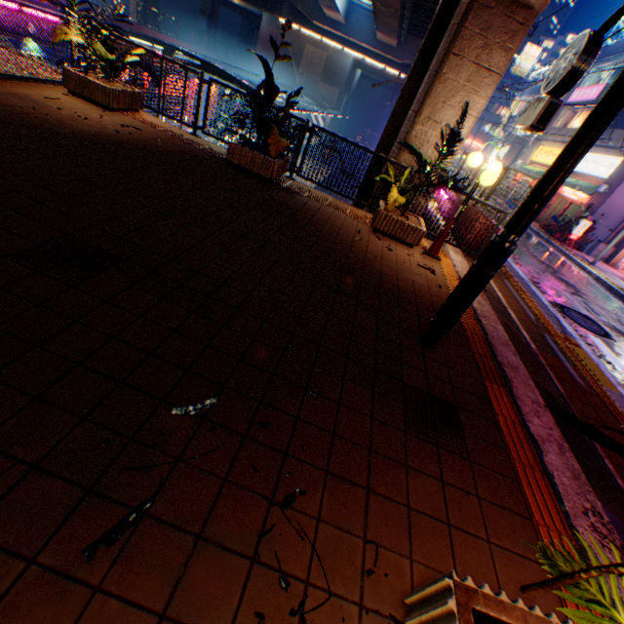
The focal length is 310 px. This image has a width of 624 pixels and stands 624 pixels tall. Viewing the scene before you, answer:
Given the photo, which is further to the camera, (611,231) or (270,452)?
(611,231)

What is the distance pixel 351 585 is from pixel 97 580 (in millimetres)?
1158

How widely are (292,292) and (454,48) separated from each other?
6705mm

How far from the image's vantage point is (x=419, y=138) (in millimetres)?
7320

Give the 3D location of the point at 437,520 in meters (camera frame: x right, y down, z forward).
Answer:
(0.81, 1.35, 2.03)

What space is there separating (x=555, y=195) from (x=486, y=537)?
30.1 metres

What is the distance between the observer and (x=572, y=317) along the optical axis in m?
8.34

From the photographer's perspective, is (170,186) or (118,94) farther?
(118,94)

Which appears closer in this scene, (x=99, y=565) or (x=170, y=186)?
(x=99, y=565)

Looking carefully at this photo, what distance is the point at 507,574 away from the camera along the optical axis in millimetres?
1912

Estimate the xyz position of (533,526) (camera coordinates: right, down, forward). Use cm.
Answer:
(159, 155, 224)

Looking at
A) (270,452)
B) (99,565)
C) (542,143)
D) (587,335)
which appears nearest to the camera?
(99,565)

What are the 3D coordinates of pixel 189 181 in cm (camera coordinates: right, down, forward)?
(-199, -212, 508)

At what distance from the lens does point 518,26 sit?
606cm

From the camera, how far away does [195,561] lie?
4.74ft

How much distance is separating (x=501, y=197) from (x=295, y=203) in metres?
33.5

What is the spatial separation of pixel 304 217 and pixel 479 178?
3844mm

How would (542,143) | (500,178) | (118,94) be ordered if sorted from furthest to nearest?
(542,143) > (500,178) > (118,94)

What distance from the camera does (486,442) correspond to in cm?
277

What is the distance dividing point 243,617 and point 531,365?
4.58 metres

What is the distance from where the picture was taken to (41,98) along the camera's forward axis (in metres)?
5.65

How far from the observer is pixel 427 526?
197 centimetres

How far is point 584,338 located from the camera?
7.28 metres
